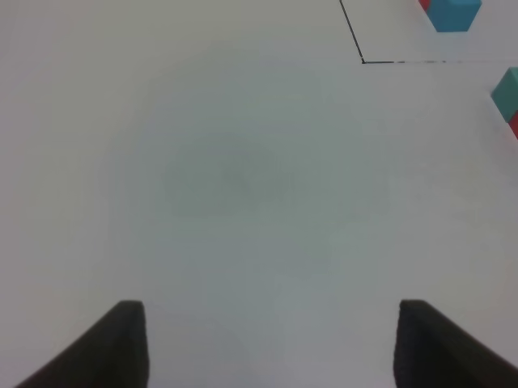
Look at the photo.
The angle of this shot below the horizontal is 54 deg.
